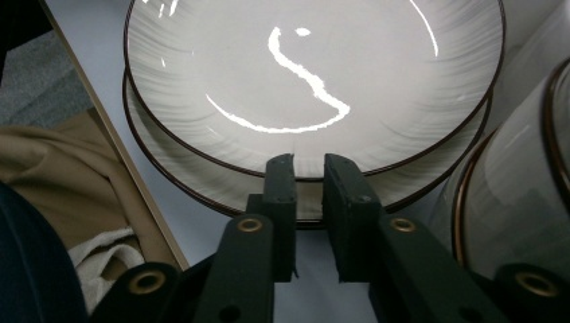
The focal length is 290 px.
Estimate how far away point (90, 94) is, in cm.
20.0
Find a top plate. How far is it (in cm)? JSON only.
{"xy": [307, 78], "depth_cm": 16.8}
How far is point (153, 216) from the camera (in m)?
0.159
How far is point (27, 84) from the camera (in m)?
1.113
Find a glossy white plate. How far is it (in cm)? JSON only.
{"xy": [221, 186], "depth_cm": 11.1}
